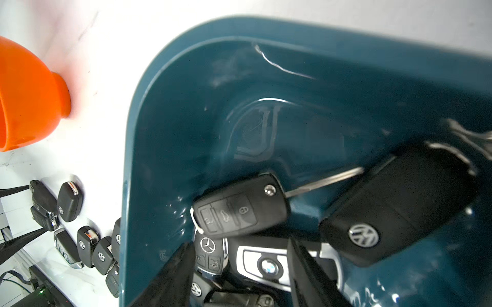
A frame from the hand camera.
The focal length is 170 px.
(1) What is the orange bowl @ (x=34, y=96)'s position relative to the fingertips, in the tool frame?
Solution: left by 203 millimetres; up by 59 millimetres; forward by 110 millimetres
(2) Should the end effector go left or right so it's aligned with the black flip car key @ (x=70, y=196)?
Solution: left
(3) How far does the hand have to reach forward to get level with the black flip car key @ (x=70, y=196)?
Solution: about 127 millimetres
